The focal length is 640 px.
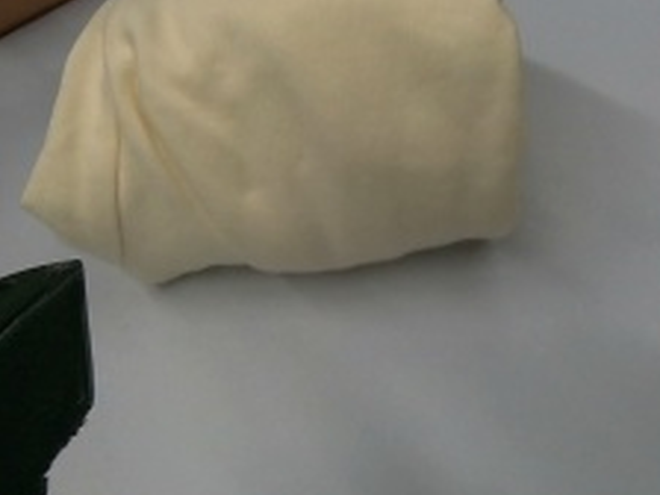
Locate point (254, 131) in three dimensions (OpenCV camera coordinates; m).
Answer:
(-0.021, -0.032, 0.178)

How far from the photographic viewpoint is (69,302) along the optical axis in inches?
3.33

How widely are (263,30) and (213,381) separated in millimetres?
111

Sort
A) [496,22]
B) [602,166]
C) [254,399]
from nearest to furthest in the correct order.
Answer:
[496,22] → [254,399] → [602,166]

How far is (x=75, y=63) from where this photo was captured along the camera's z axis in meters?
0.206

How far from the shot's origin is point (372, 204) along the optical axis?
0.602 ft

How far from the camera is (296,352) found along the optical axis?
0.210 m

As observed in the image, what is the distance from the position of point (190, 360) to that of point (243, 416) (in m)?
0.030

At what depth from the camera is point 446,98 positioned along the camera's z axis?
163 millimetres

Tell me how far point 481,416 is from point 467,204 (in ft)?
0.199

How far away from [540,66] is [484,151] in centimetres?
12.8

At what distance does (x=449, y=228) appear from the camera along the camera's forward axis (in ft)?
0.628

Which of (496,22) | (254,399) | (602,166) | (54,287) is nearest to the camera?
(54,287)

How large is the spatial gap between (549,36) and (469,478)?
203mm

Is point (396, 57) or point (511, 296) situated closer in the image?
point (396, 57)

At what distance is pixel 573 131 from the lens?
24.6 cm

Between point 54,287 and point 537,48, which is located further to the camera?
point 537,48

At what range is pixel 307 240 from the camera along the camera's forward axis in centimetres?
19.5

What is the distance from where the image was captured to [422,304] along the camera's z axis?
21.1 centimetres

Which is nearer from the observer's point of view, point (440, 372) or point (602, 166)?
point (440, 372)

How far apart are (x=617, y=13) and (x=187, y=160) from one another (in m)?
0.216

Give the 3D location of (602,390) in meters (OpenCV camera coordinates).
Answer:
(0.077, 0.040, 0.180)

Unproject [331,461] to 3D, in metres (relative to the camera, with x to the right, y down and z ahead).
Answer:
(0.001, 0.061, 0.185)
